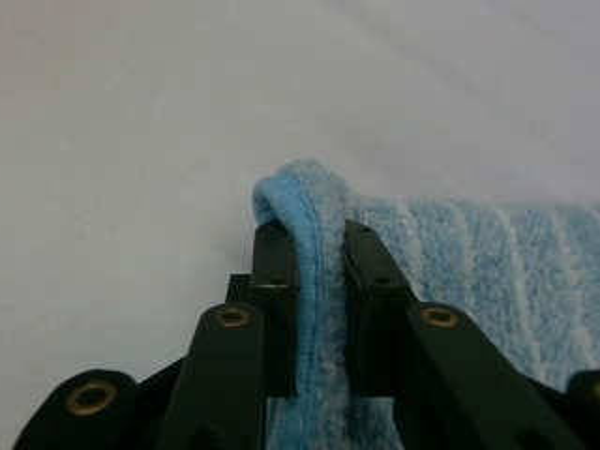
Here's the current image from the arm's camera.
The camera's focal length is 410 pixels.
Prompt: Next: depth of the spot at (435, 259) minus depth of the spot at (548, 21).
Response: Close to -9.4cm.

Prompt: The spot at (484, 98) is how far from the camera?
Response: The spot at (484, 98) sits about 17.1cm away.

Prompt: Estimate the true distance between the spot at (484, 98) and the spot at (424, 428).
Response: About 14.7cm.

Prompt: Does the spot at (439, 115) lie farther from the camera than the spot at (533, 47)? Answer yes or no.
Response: No.

